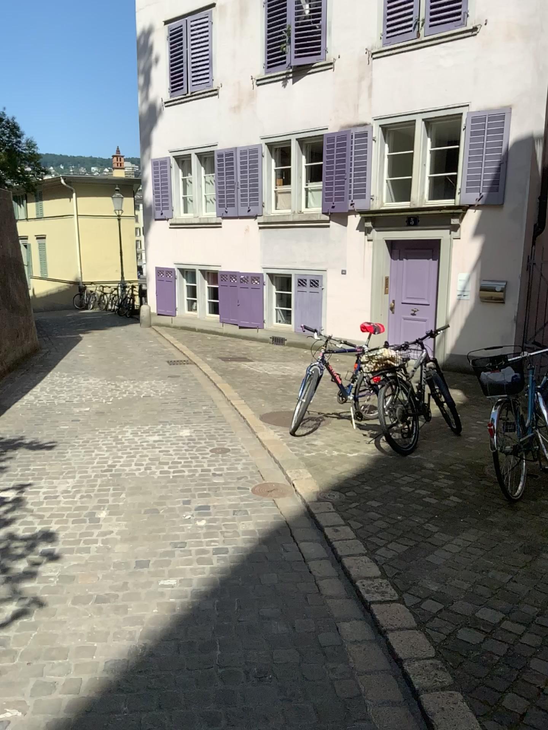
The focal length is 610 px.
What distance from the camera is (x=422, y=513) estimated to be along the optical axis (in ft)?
12.5

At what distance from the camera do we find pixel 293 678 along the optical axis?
2285 mm

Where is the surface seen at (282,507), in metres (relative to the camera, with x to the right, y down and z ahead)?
(0.05, 0.93, 3.90)

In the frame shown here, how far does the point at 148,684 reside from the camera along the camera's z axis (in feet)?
7.33

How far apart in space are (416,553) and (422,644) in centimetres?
85

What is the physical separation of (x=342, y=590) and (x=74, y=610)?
4.04ft

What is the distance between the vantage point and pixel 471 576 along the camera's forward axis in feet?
9.96

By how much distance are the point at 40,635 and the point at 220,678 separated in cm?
80

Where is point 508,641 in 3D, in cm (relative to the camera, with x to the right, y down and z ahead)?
(95, 114, 249)

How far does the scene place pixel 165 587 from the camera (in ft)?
9.61

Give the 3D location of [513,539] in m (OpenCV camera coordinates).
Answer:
(1.36, 1.00, 3.47)

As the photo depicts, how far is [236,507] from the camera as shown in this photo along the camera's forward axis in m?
3.91

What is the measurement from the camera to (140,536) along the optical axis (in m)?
3.49

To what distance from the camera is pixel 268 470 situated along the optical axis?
15.0 ft

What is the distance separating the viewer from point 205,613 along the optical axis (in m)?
2.72
